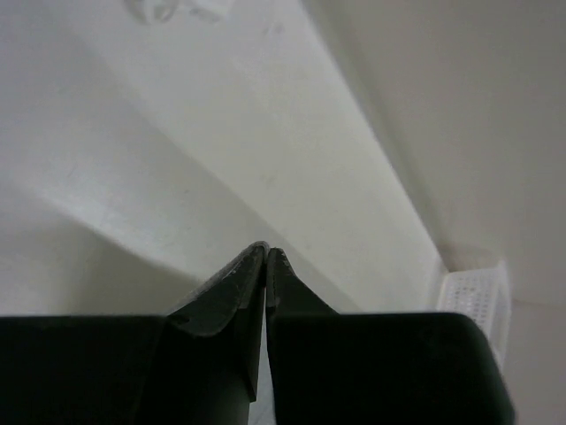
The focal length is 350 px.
Q: Which one's further back, the point at (432, 395) or the point at (255, 235)?
A: The point at (255, 235)
Q: the depth at the point at (459, 224)?
A: 649 mm
Q: how much behind the point at (83, 195) is the point at (210, 102)
A: 65 mm
Q: How far does the point at (453, 181) lie from the point of view of this shot?
A: 549 mm
Q: Depth estimate for the point at (543, 292), please.
A: 746 mm
Q: Estimate the true distance between the point at (83, 195) and the point at (210, 102).
A: 120 mm
Q: I want to know how far the point at (432, 395) is from the point at (543, 292).
A: 928 mm
Q: need distance the point at (459, 224) to the point at (255, 235)
A: 495 mm
